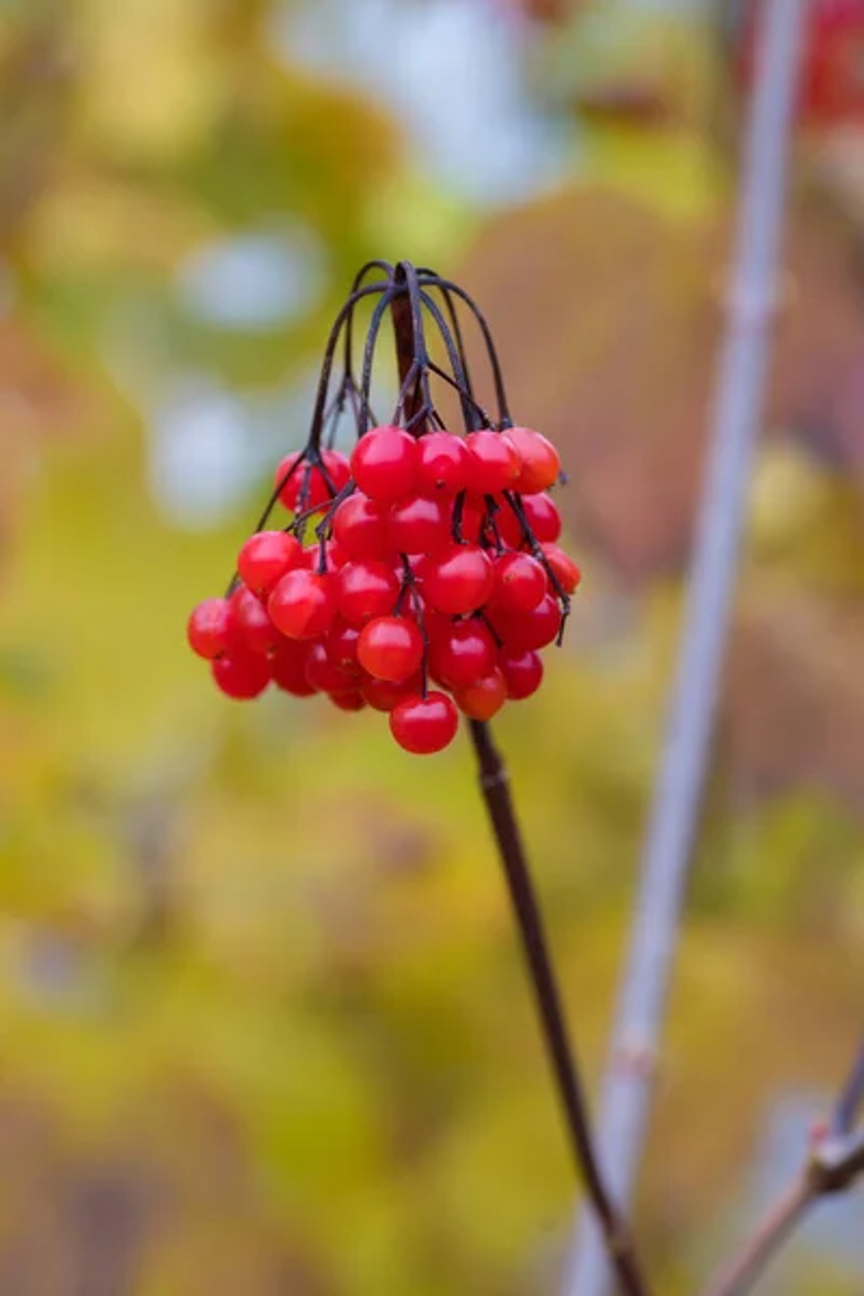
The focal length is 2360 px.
Query: Would you say the spot at pixel [508, 461] is behind the spot at pixel [245, 681], depth-wise, from the camera's view?
Result: no
Query: What distance is the bunch of red berries located at [400, 582] from the camera at?
Result: 324 millimetres
Query: the depth at the spot at pixel [430, 592]?
Result: 316 millimetres
